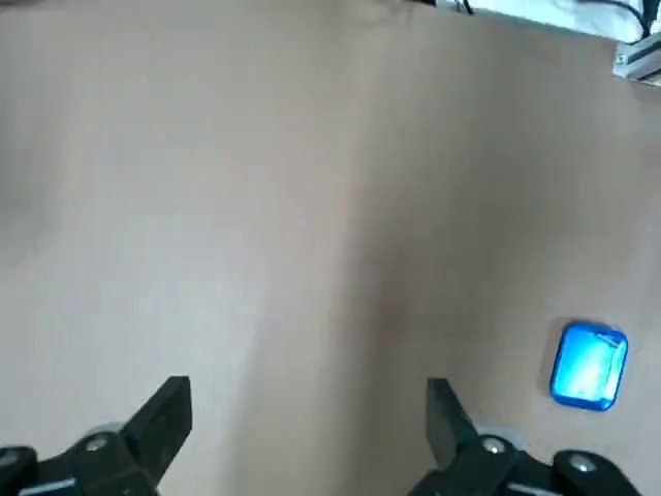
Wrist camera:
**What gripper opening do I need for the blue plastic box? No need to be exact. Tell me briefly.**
Around 9 cm, I'd say.

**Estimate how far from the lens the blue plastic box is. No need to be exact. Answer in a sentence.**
The camera is 52 cm from the blue plastic box.

